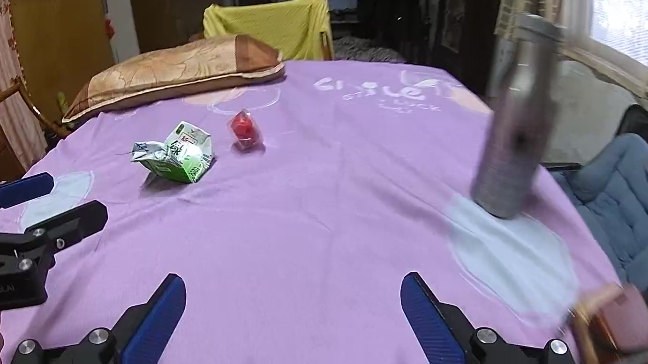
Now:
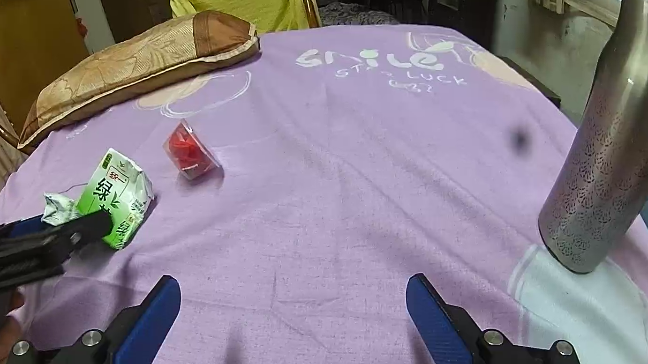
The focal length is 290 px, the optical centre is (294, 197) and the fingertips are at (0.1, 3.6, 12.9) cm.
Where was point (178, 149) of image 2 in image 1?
[238, 127]
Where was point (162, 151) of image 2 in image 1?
[223, 128]
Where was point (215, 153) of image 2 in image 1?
[257, 136]
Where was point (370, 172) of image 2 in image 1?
[361, 152]
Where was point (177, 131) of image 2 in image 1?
[239, 115]
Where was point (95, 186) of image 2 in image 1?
[169, 145]
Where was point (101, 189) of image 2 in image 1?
[174, 147]
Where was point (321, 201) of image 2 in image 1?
[328, 163]
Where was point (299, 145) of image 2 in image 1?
[314, 135]
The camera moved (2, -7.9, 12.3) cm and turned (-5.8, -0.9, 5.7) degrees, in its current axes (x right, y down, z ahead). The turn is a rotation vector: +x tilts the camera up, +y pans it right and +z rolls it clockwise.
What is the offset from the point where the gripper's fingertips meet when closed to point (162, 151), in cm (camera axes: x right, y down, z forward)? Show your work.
Match in image 1: (223, 128)
Lens distortion: too large to triangulate
Depth ≈ 29.3 cm
Right of the camera ≈ -14.7 cm
Down from the camera ≈ -5.2 cm
Offset = (right, down, depth) - fingertips = (-14.7, -5.2, 29.3) - (0.1, 3.6, 12.9) = (-14.8, -8.8, 16.4) cm
Would closing now pinch that exact spot? no
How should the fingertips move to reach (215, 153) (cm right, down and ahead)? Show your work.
Match in image 1: (257, 136)
Lens distortion: small
With the camera's turn undone = (257, 136) rotated by (5.8, 0.9, -5.7) degrees = (253, 109)
Disparity in y = 109 - 153 = -44 px
Pixels from centre = 109 - 197 = -88 px
Depth = (focal length × move down - pixels from centre × move ahead) / disparity = (290 × (-7.9) - (-88) × 12.3) / (-44) = (-2291 - (-1082.4)) / (-44) = -1208.6 / (-44) = 27.5 cm
Right of the camera ≈ -7.8 cm
Down from the camera ≈ -4.4 cm
Offset = (right, down, depth) - fingertips = (-7.8, -4.4, 27.5) - (0.1, 3.6, 12.9) = (-7.9, -8.0, 14.6) cm
Would closing now pinch that exact spot? no
